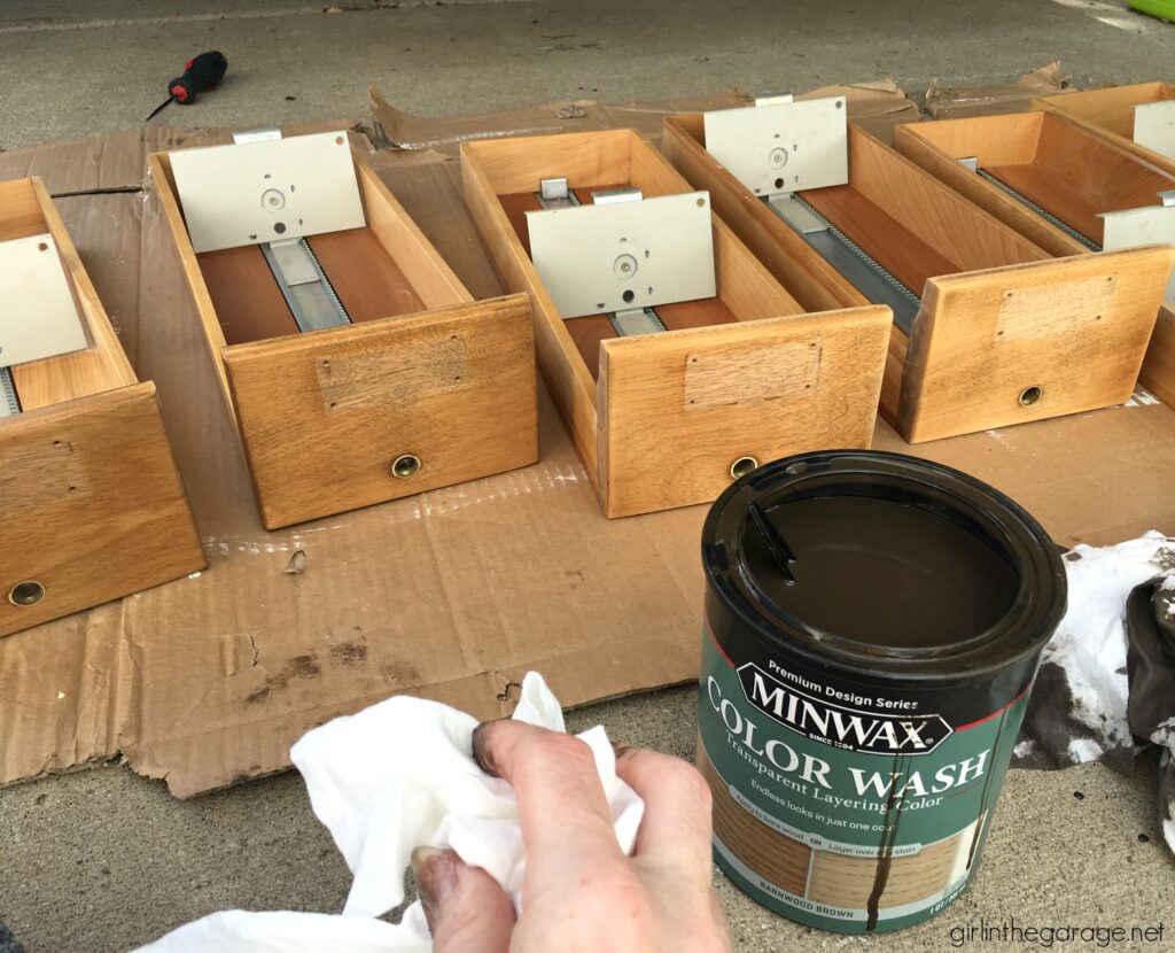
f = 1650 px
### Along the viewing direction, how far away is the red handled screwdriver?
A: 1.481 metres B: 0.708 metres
A

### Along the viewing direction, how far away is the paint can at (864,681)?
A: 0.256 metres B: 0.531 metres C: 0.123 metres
B

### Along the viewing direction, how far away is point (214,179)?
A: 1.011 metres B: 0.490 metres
A

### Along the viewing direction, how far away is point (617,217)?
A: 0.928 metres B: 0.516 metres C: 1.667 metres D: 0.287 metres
A

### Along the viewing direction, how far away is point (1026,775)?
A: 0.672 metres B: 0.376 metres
A

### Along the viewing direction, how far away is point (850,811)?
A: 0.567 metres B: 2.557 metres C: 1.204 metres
A

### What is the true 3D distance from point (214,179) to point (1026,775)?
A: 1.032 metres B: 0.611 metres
B

